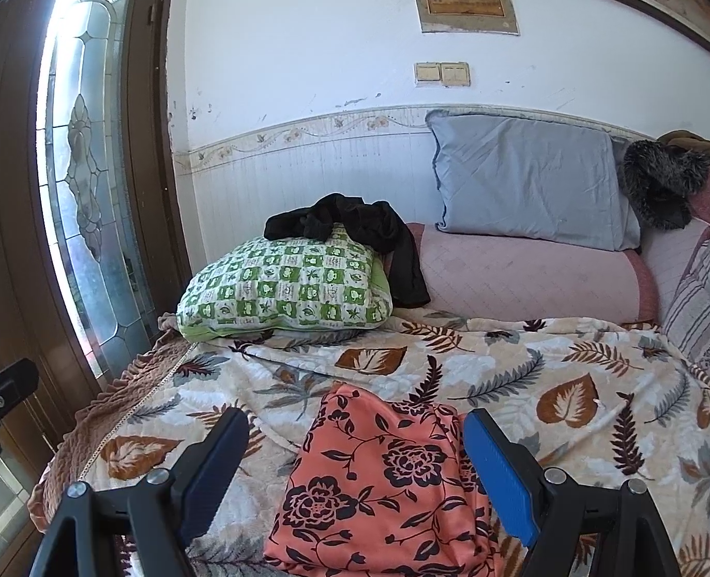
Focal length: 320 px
the surface at [197, 165] depth (from camera): 1143 millimetres
distance from camera to the surface at [195, 193]: 1197 millimetres
camera range to the surface at [262, 385]: 563 millimetres
